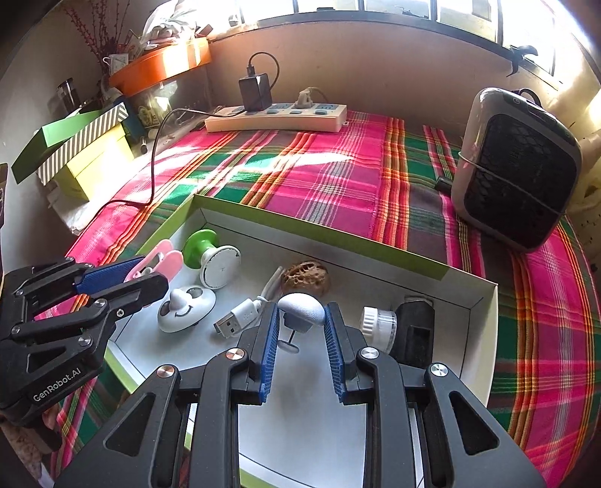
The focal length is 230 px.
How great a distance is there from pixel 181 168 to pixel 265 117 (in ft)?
0.505

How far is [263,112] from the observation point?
1.104 ft

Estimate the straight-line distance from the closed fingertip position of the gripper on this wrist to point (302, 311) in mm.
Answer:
22

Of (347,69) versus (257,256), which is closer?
(257,256)

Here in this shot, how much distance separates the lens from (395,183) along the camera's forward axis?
221mm

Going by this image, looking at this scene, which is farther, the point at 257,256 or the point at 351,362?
the point at 257,256

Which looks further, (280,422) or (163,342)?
(163,342)

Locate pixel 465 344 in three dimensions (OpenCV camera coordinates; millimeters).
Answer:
(109, 60, 114)

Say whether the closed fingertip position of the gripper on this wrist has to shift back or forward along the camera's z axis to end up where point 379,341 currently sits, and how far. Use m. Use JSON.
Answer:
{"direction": "back", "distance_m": 0.023}

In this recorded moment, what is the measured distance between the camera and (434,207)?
0.640 ft

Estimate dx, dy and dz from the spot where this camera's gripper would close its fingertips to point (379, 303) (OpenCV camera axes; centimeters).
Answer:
(5.1, -0.3, 1.3)

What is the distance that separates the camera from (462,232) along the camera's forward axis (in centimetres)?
17.2

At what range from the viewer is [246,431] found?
10.1 centimetres

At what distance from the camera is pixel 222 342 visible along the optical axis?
0.137 metres

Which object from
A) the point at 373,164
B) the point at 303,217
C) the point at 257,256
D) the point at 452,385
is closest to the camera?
the point at 452,385

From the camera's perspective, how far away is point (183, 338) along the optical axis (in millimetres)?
139

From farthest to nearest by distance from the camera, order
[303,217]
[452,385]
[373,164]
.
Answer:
[373,164] > [303,217] > [452,385]

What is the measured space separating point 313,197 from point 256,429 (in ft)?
0.637

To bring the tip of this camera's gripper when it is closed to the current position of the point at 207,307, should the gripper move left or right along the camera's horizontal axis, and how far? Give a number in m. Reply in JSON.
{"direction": "left", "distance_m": 0.059}

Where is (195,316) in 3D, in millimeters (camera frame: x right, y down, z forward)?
(-63, 39, 128)

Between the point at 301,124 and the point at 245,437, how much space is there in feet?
1.220

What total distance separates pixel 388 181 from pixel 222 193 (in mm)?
179

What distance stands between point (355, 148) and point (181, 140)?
34.3 cm

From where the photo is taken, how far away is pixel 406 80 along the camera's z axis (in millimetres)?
314

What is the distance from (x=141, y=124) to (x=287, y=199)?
1.754ft

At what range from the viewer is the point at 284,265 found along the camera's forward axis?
0.167 m

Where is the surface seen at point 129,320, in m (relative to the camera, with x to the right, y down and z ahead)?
(-0.140, 0.057, 0.148)
